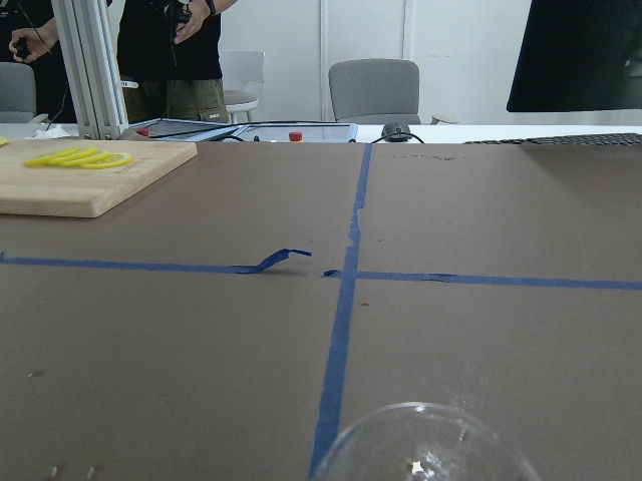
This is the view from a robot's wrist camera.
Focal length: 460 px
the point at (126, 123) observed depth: 0.708 m
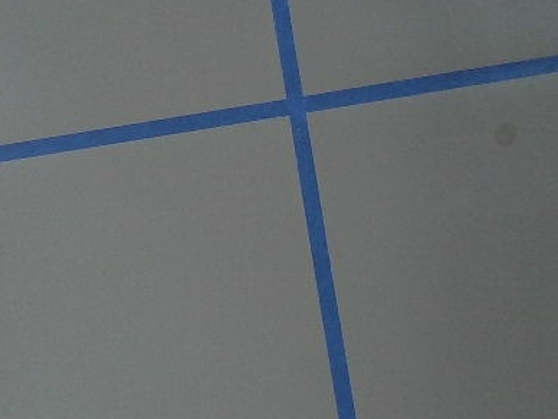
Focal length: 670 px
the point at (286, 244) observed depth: 0.399 m
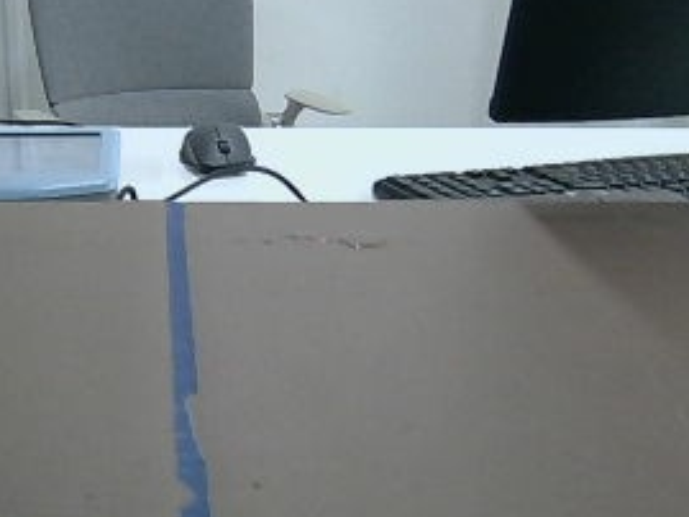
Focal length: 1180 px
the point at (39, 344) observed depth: 0.489 m
